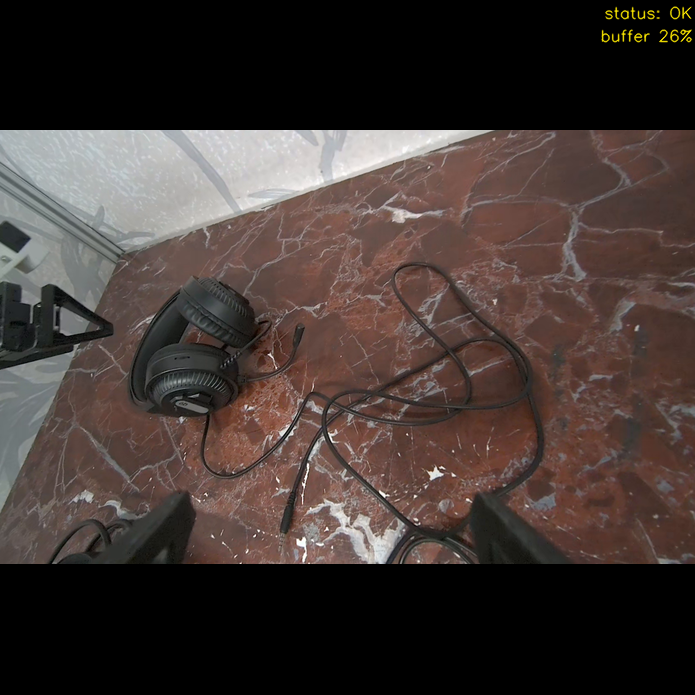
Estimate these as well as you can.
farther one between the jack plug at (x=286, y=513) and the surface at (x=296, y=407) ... the surface at (x=296, y=407)
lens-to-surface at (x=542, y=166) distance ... 33.5 cm
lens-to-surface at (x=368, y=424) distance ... 29.1 cm
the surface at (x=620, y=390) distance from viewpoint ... 23.5 cm
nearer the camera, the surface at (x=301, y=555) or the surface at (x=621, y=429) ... the surface at (x=621, y=429)
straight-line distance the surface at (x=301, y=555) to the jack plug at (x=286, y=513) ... 3.6 cm
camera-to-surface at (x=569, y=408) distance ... 24.1 cm
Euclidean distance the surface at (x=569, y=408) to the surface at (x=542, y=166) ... 25.9 cm
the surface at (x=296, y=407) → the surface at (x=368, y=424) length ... 8.8 cm
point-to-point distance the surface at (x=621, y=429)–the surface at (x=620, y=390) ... 2.9 cm
